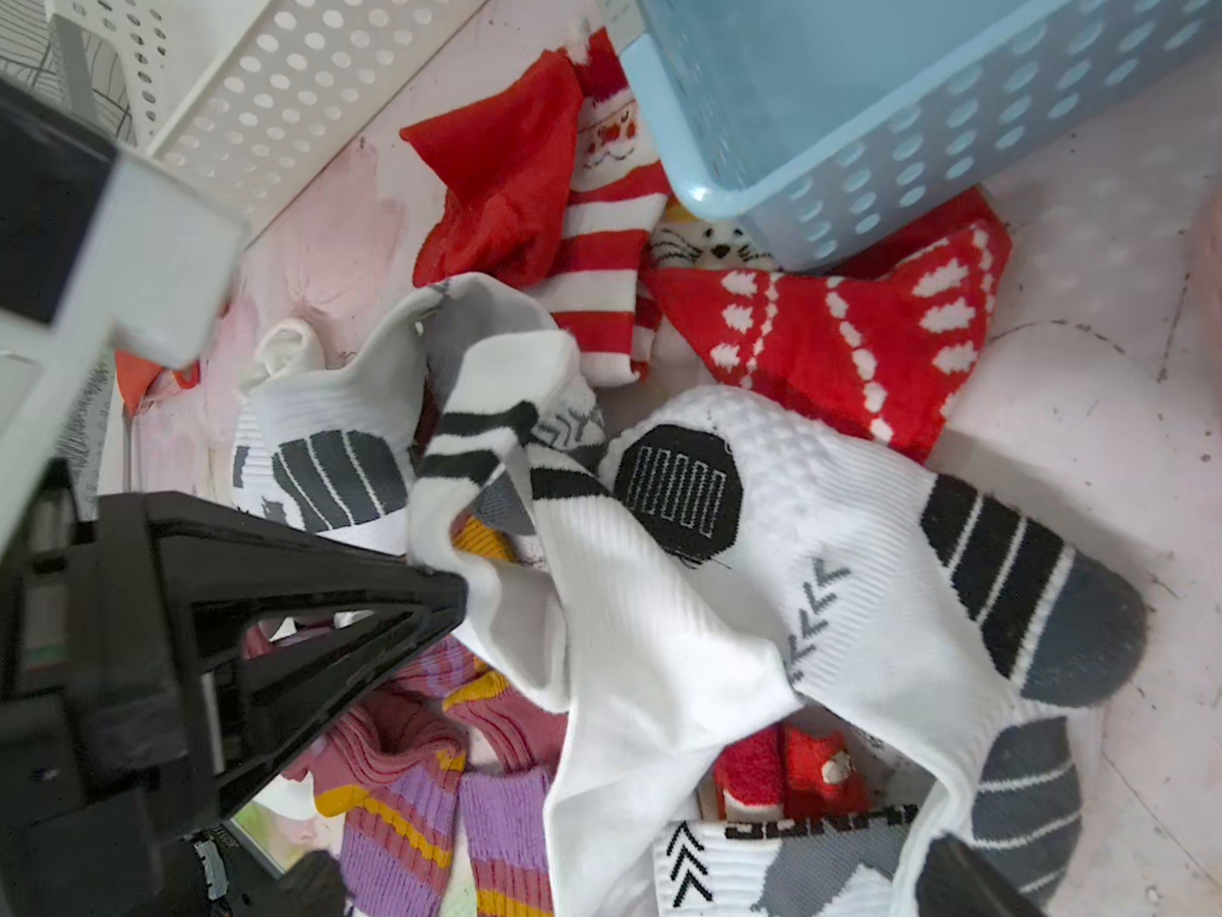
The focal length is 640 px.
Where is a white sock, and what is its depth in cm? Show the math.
Location: (610, 644)
Edge pixels: (494, 337), (675, 815)
Span in pixels = √((675 - 494)² + (815 - 337)²) = 511 px
Actual span ≈ 16.3 cm
Depth = focal length × actual span / span in pixels = 640 × 16.3 / 511 = 20.4 cm
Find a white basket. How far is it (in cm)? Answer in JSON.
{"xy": [268, 54], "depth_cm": 31.2}
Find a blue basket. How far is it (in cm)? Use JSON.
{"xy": [838, 90], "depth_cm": 24.0}
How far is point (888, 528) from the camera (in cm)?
20.3
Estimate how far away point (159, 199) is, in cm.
10.5
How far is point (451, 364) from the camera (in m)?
0.268
